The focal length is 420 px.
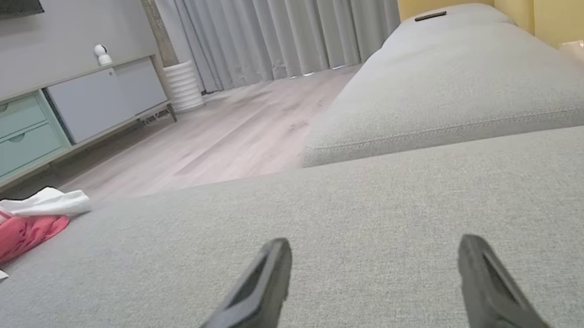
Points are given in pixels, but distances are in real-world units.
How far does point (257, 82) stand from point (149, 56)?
4.111 feet

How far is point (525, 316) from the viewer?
0.236 feet

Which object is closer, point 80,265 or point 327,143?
point 80,265

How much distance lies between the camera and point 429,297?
0.228 metres

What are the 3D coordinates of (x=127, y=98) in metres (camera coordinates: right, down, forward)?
(-1.055, -0.414, 3.018)

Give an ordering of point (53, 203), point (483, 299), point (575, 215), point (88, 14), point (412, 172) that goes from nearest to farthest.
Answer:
point (483, 299), point (575, 215), point (412, 172), point (53, 203), point (88, 14)

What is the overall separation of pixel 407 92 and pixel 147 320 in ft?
2.057

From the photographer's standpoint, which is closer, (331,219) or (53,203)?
(331,219)

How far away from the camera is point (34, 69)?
290.3 centimetres

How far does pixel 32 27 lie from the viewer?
2.932 m

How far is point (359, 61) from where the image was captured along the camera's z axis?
3.919 m

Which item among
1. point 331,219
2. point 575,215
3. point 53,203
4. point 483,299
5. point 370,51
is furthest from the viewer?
point 370,51

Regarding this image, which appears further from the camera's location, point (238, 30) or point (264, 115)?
point (238, 30)

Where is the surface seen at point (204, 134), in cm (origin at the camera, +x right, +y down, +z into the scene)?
(-53.7, -17.9, 279.9)

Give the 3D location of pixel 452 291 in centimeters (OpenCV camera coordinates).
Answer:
(9.3, 7.4, 22.6)

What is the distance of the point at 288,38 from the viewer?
4.075 meters

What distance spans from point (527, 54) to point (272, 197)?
0.715m

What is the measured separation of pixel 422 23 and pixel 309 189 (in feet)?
5.489

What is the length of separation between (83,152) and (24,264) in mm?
2944

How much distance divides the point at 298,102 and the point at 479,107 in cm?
234.8

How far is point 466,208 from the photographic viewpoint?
0.982ft

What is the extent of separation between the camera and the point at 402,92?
791 millimetres

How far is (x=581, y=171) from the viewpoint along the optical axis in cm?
30.4
